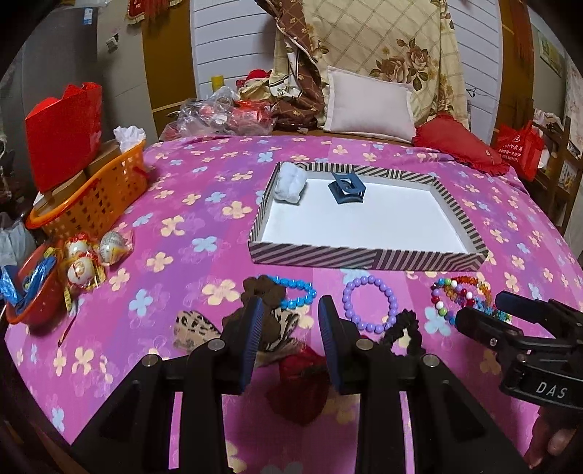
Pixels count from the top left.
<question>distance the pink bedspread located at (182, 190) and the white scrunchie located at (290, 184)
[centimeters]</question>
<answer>24.8 centimeters</answer>
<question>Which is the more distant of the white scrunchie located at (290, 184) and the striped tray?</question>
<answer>the white scrunchie</answer>
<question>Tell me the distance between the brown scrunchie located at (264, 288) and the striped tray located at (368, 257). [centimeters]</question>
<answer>12.2 centimeters</answer>
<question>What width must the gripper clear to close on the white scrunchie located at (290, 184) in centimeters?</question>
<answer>4.6 centimeters</answer>
